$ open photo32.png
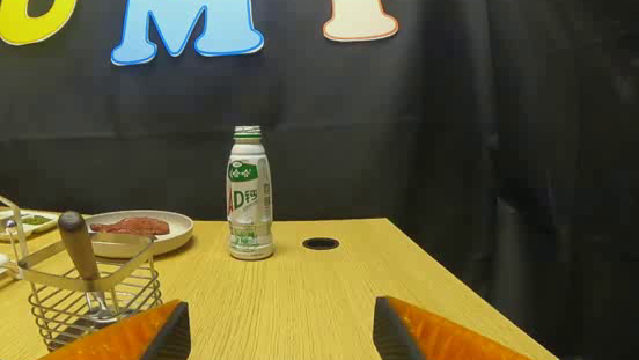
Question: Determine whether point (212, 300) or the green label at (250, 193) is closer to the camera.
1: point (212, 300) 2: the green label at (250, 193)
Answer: 1

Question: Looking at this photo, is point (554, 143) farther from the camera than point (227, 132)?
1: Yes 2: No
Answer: 2

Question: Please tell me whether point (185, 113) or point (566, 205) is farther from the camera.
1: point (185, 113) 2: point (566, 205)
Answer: 1

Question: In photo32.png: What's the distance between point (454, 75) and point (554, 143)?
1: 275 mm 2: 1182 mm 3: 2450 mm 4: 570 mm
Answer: 1

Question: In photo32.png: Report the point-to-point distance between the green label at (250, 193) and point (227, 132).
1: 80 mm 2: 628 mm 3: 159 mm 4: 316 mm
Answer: 4

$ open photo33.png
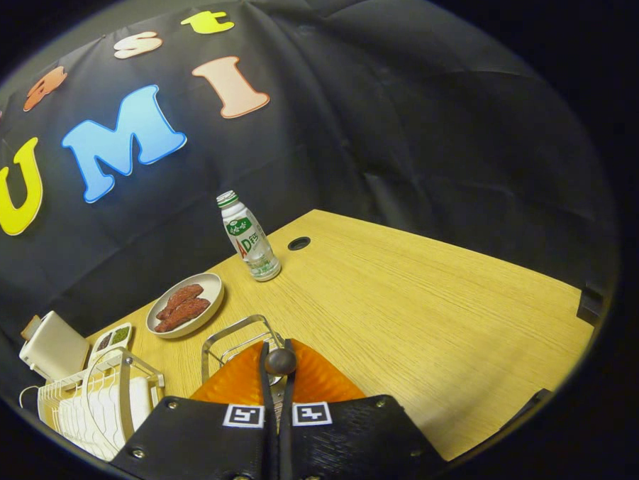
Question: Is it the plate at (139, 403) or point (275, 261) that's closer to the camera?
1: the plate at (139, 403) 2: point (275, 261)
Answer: 1

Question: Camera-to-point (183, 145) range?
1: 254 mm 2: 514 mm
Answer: 2

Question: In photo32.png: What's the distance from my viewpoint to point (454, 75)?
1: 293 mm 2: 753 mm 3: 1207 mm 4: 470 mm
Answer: 2

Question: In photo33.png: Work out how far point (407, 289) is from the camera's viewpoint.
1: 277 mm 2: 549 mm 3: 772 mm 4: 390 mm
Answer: 1

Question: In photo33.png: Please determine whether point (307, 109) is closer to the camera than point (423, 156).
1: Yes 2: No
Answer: 2

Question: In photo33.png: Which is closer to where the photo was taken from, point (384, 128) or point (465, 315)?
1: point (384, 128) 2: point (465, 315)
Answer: 2

